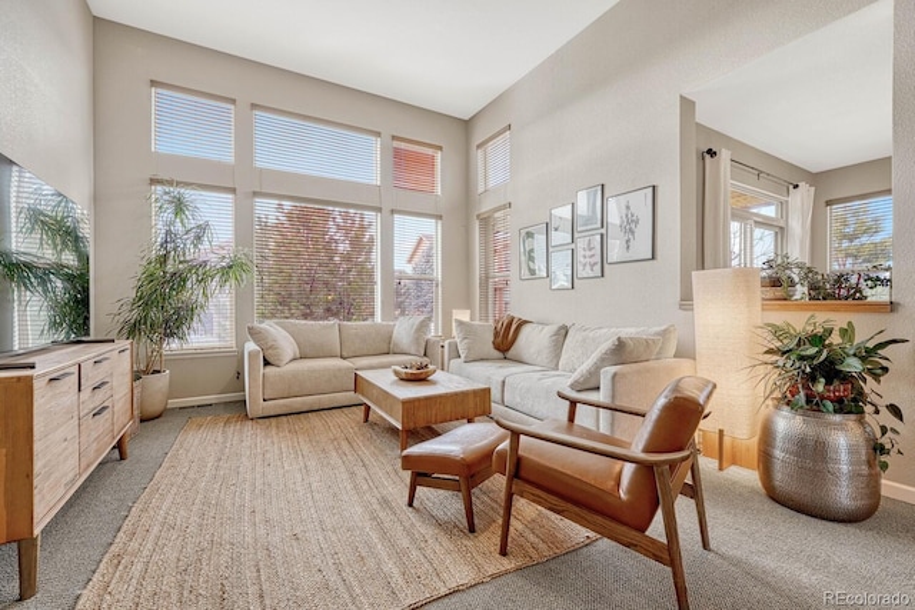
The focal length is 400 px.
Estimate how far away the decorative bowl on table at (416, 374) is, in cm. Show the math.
Opposite edges: (392, 371), (436, 370)
Real size ≈ 35.3 cm
Apparent size = √((436 - 392)² + (371 - 370)²) = 44 px
Depth = focal length × real size / apparent size = 400 × 35.3 / 44 = 320.9 cm
